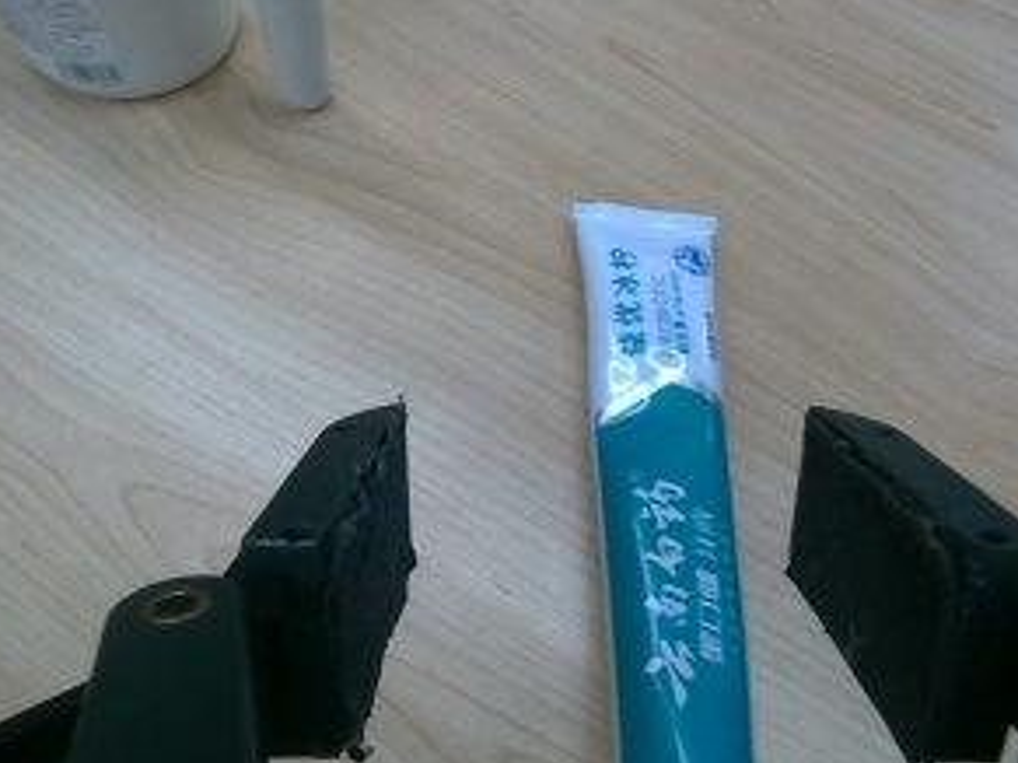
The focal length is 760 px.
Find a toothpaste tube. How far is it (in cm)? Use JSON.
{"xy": [683, 757], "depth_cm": 16.5}
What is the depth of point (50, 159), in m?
0.235
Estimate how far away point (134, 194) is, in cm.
23.3
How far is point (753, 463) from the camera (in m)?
0.220
